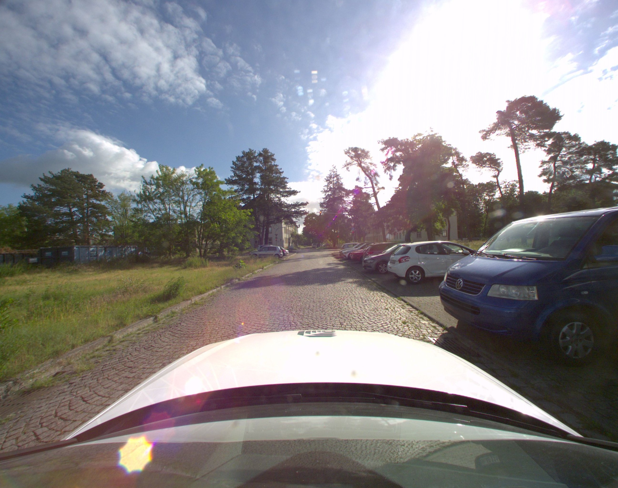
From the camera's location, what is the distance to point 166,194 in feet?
78.6

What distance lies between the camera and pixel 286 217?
45.8 m

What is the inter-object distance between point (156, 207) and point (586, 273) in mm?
29111

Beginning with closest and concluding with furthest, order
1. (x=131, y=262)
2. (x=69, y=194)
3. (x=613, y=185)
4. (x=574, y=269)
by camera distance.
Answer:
(x=574, y=269), (x=131, y=262), (x=613, y=185), (x=69, y=194)

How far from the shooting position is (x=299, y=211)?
148ft

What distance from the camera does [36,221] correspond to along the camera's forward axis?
138 feet

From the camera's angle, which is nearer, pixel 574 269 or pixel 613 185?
pixel 574 269

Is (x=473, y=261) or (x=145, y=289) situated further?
(x=145, y=289)

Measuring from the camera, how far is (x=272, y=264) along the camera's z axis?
63.7ft

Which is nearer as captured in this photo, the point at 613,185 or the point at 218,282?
the point at 218,282

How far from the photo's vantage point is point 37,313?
16.3ft

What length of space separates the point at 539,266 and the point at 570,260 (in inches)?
12.3

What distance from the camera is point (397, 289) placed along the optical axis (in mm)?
7477

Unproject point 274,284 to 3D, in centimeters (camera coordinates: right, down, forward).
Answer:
(-150, 161, 898)

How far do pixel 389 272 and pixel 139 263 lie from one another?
2135 cm

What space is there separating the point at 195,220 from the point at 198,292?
17.9m

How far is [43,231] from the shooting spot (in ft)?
144

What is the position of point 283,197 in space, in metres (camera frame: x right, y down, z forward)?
(-6.45, -9.52, 49.78)

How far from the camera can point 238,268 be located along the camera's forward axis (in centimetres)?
1286

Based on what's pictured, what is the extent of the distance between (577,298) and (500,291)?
724 millimetres

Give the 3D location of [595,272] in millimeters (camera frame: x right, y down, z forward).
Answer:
(3458, 362, 2837)

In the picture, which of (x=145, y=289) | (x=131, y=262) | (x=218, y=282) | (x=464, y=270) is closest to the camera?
(x=464, y=270)

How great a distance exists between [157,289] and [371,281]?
7.62 metres
